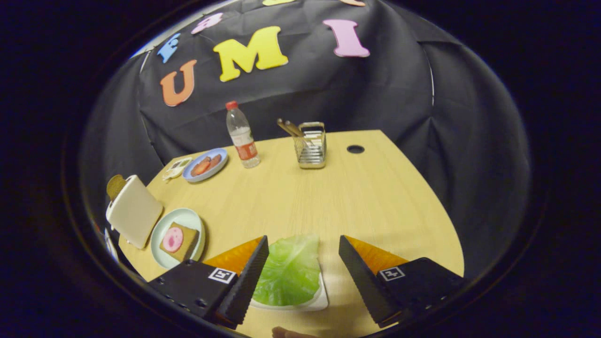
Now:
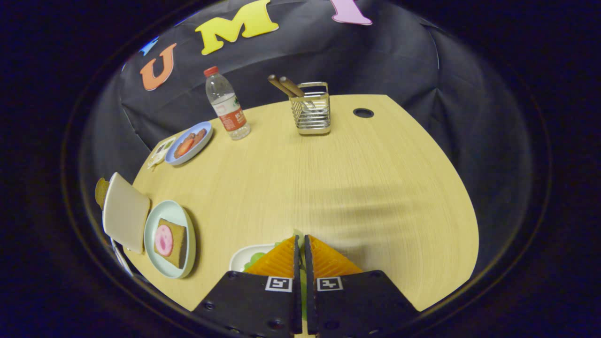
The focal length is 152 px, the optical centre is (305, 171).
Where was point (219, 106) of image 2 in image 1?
[237, 138]
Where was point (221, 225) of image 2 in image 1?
[229, 233]
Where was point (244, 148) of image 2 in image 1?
[254, 175]
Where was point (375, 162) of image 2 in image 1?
[358, 191]
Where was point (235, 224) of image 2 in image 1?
[241, 233]
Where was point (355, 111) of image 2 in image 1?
[348, 148]
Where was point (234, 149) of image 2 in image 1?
[246, 176]
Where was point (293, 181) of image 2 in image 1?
[291, 204]
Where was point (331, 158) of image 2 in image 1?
[323, 188]
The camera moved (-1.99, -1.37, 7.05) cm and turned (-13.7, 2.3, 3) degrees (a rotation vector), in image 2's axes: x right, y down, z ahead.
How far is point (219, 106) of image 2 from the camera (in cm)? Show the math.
Match in image 1: (237, 138)
Lens distortion: too large to triangulate
Estimated depth ≈ 27.0 cm
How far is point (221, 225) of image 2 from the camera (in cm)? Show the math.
Match in image 1: (229, 233)
Lens distortion: too large to triangulate
Estimated depth ≈ 20.3 cm
